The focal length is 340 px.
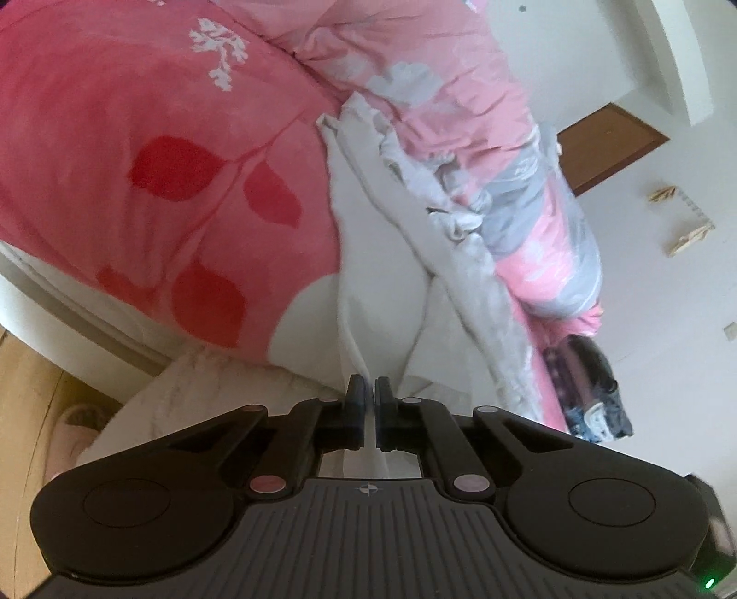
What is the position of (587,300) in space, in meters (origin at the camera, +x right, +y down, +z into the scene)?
(0.595, -0.018, 0.807)

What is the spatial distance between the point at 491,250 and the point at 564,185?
38.0 centimetres

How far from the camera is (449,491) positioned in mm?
61

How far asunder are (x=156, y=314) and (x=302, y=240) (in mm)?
99

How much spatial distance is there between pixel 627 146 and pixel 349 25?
8.396 feet

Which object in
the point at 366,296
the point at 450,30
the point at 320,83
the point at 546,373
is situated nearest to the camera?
the point at 366,296

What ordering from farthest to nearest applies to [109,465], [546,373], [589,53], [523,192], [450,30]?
[589,53], [546,373], [523,192], [450,30], [109,465]

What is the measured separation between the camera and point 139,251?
0.147 meters

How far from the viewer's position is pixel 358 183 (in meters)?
0.321

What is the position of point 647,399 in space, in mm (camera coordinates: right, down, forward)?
(1320, 440, 1197)

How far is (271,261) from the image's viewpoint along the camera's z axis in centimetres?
18.5

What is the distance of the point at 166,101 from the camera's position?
15.6cm

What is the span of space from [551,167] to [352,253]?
0.777 metres

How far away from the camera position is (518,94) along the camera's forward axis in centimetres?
46.9

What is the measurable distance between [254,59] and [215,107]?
159mm

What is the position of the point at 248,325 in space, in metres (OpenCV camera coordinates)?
(-0.067, 0.010, 0.183)

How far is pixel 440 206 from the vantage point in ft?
1.707

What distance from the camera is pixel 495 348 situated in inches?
16.42

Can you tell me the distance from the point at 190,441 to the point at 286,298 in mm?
119

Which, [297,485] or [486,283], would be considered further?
[486,283]

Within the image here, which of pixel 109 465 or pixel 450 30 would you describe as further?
pixel 450 30

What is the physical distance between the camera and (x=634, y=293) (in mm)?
1466

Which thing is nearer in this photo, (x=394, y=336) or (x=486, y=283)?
(x=394, y=336)
